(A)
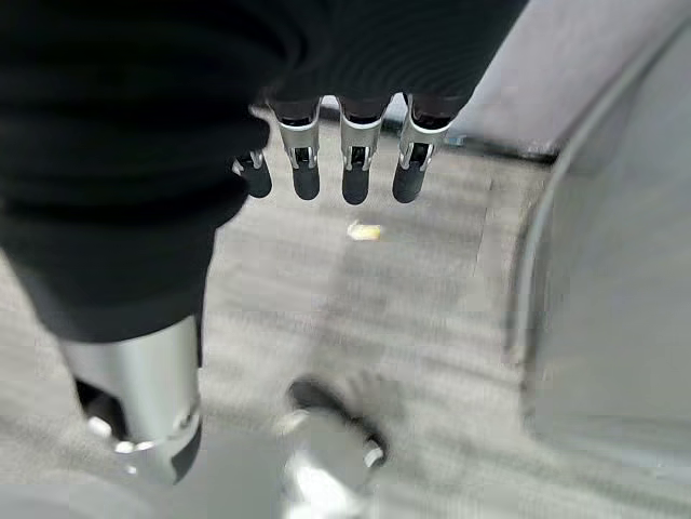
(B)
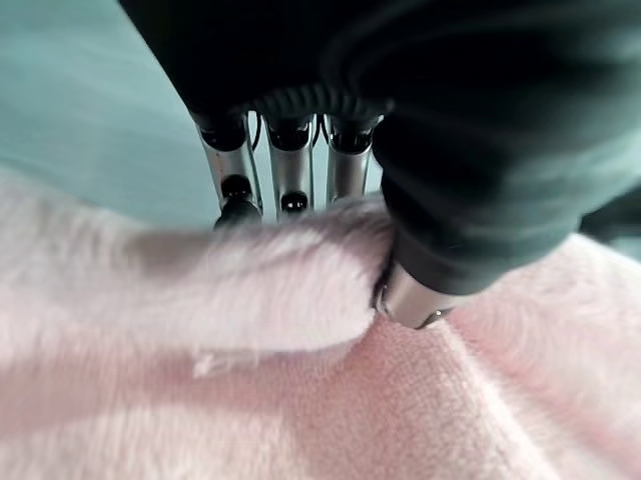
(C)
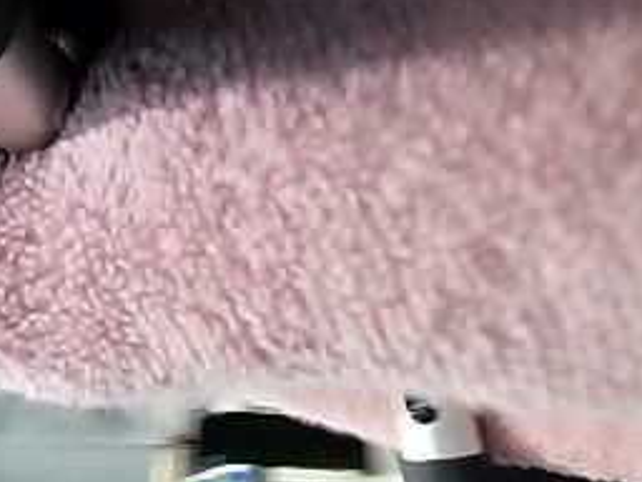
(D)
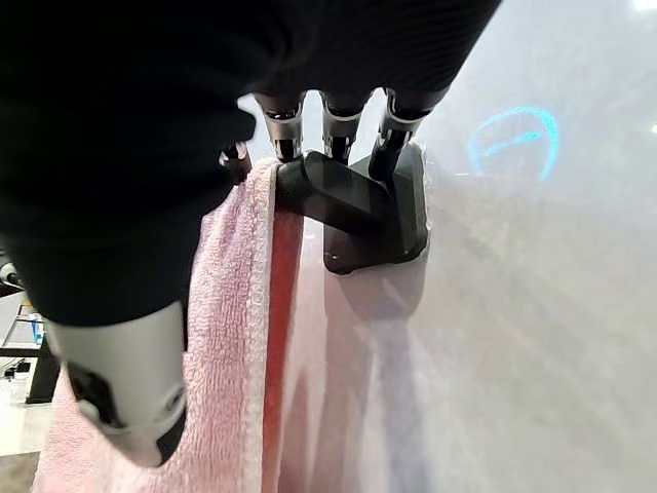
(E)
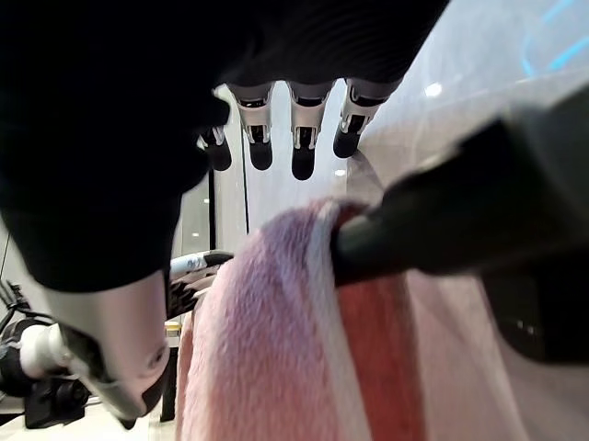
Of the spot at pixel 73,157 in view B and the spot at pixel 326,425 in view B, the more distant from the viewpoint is the spot at pixel 73,157 in view B.
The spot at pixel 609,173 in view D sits 11.0 centimeters from the camera.
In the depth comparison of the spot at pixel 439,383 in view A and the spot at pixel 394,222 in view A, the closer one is the spot at pixel 439,383 in view A.
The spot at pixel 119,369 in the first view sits 6.1 centimeters from the camera.
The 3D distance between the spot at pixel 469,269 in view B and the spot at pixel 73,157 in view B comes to 21.2 centimeters.
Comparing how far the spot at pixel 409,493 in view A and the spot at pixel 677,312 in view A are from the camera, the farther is the spot at pixel 409,493 in view A.
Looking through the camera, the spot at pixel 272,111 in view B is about 8.1 centimeters away.
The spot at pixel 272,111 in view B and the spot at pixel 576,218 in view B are 7.5 centimeters apart.
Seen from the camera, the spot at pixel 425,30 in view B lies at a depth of 4.9 centimeters.
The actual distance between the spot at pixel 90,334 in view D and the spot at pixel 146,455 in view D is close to 3.9 centimeters.
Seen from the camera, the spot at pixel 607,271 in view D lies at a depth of 10.5 centimeters.
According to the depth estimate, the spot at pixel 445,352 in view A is 57.1 centimeters from the camera.
